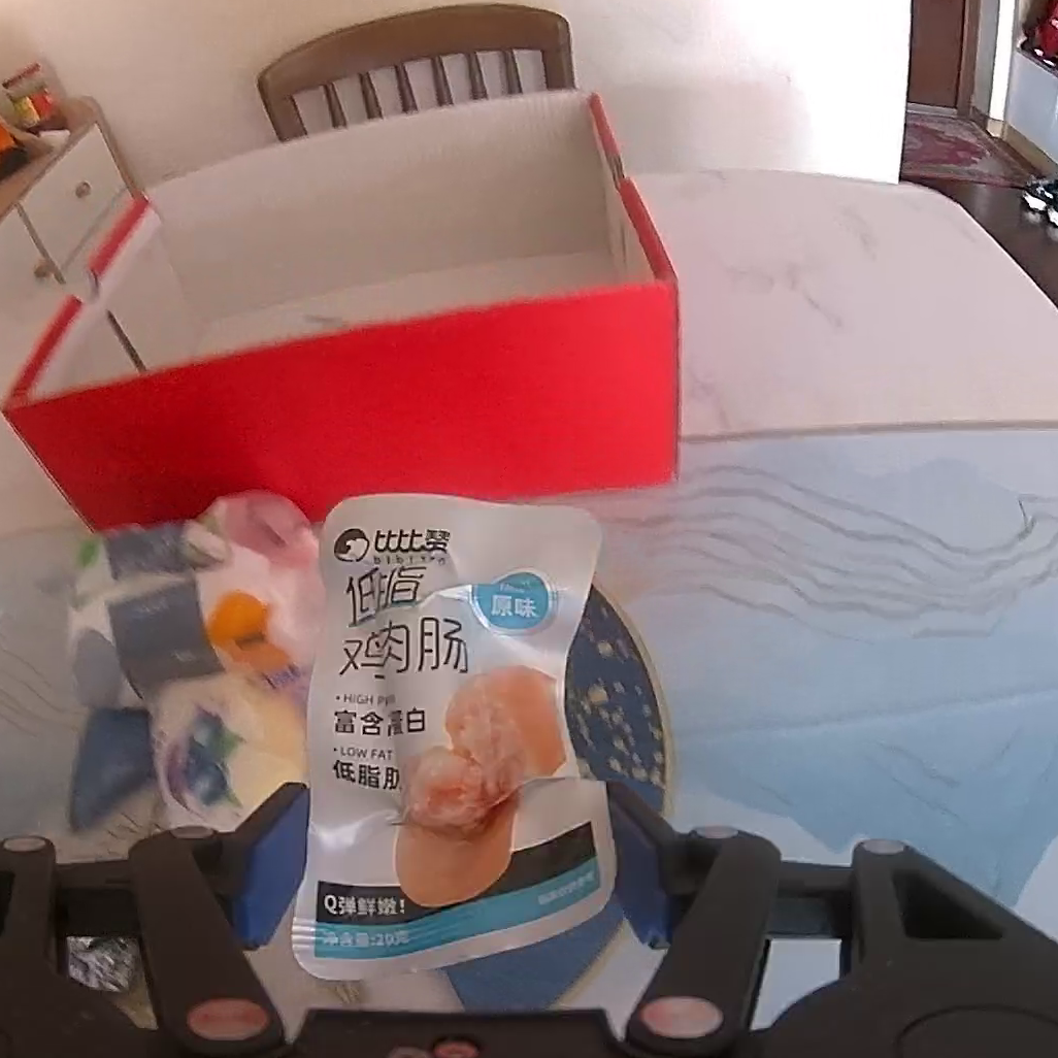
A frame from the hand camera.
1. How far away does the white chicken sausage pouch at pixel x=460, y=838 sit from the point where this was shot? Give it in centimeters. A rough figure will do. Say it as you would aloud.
fourteen centimetres
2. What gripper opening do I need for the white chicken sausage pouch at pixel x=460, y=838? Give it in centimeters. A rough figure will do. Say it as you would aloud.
five centimetres
